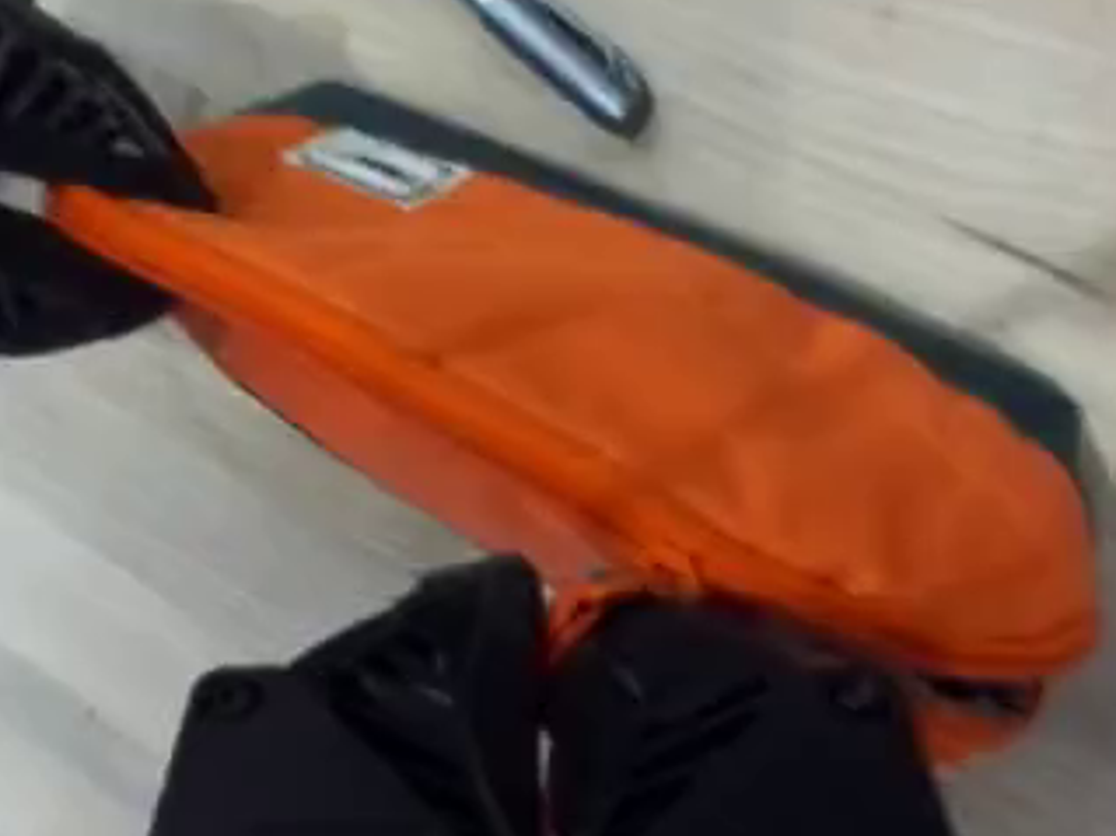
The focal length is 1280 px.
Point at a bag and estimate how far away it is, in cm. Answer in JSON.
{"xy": [680, 421], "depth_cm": 22.0}
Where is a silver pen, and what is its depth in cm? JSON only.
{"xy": [571, 54], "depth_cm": 29.5}
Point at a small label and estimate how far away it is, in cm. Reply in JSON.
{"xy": [386, 169], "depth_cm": 27.7}
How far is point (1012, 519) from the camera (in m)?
0.223
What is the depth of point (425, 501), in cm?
26.9
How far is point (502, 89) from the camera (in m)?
0.313
